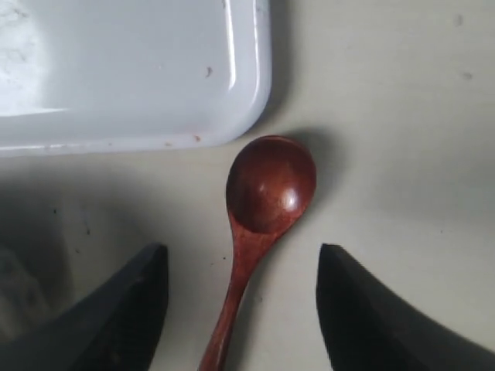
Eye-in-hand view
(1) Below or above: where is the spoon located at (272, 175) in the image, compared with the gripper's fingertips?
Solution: above
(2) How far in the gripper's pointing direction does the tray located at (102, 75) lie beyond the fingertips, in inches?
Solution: 3
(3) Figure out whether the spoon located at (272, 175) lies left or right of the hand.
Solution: right
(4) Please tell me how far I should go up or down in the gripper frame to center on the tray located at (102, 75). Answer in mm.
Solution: up: 51
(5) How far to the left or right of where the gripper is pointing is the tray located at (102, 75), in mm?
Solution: left: 64
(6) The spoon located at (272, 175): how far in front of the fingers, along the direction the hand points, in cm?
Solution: 5
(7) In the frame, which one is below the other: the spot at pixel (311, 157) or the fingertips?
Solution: the fingertips
